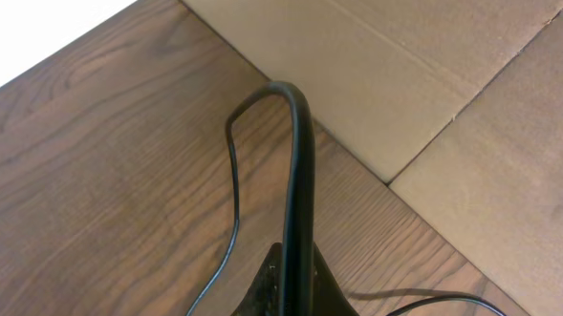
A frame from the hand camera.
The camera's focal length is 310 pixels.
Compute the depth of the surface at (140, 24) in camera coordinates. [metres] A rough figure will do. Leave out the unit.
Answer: 0.41
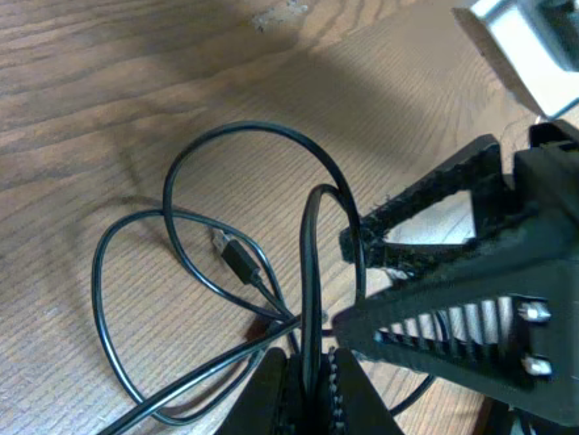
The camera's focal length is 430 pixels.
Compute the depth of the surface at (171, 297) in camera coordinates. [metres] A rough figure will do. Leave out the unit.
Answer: 0.26
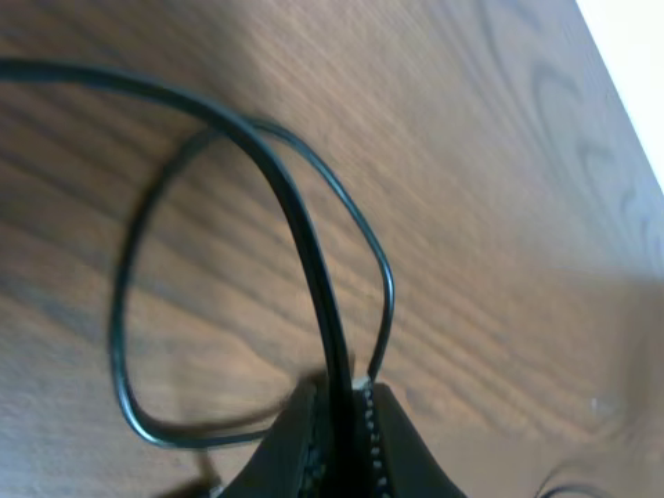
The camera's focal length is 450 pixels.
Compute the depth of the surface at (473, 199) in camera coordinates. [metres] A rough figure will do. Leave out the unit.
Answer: 0.27
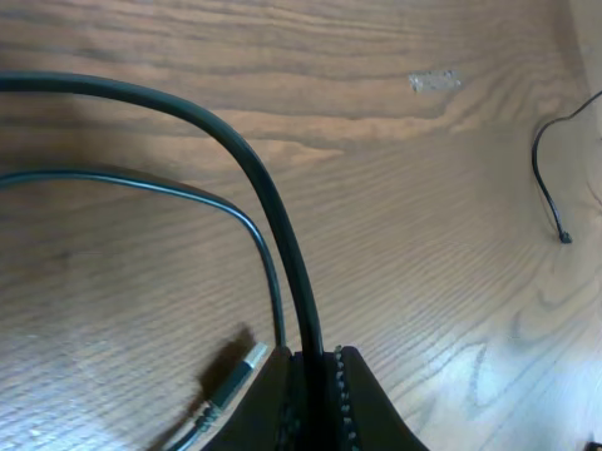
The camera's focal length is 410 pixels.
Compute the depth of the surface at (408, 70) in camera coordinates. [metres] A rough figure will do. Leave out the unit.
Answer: 0.31
